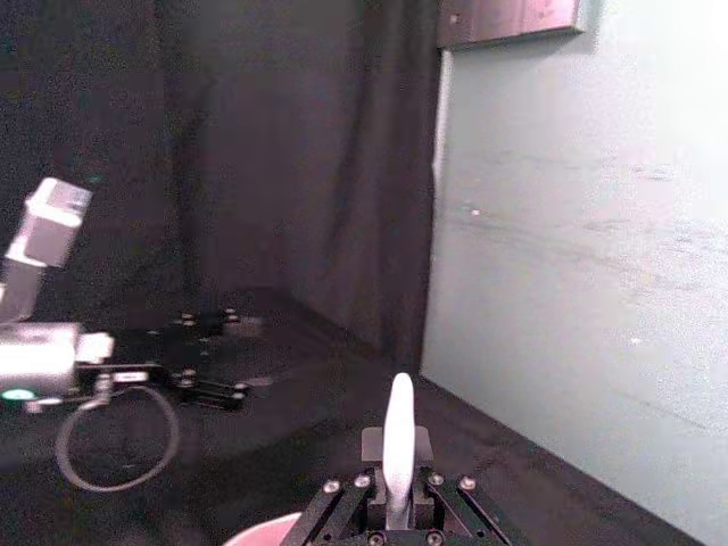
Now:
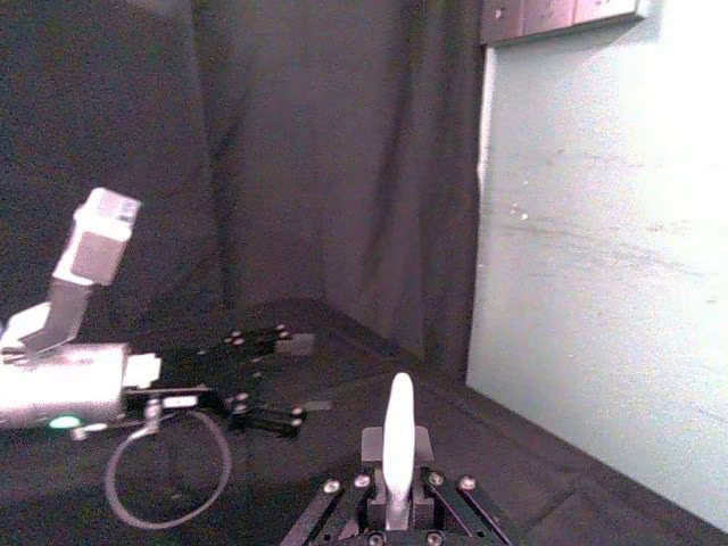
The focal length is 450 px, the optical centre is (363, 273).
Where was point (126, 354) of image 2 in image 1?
[80, 332]
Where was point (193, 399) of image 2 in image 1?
[143, 375]
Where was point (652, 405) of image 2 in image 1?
[585, 389]
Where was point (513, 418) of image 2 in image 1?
[450, 398]
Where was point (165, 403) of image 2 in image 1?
[116, 377]
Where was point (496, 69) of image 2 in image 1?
[452, 72]
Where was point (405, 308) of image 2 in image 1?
[364, 299]
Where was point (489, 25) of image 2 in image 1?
[446, 29]
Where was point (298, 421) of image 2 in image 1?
[240, 395]
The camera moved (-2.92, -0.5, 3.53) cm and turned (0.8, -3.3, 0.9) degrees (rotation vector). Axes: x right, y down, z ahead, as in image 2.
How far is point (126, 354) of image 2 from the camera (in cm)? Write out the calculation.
In image 1: (80, 332)
Lens distortion: small
Without the rotation = (80, 332) rotated by (-0.8, 3.3, -0.9) degrees = (115, 340)
Disparity in y = 340 - 354 = -14 px
Pixels from centre = 340 - 273 = 67 px
Depth = (focal length * move down - pixels from centre * move ahead) / disparity = (450 * (-0.5) - 67 * 3.53) / (-14) = (-225 - 236.51) / (-14) = -461.51 / (-14) = 33.0 cm
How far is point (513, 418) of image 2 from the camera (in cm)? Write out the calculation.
In image 1: (450, 398)
Lens distortion: small
Without the rotation = (450, 398) rotated by (-0.8, 3.3, -0.9) degrees = (480, 405)
Disparity in x = 480 - 513 = -33 px
Pixels from centre = 480 - 363 = 117 px
Depth = (focal length * move right - pixels from centre * move ahead) / disparity = (450 * (-2.92) - 117 * 3.53) / (-33) = (-1314 - 413.01) / (-33) = -1727.01 / (-33) = 52.3 cm
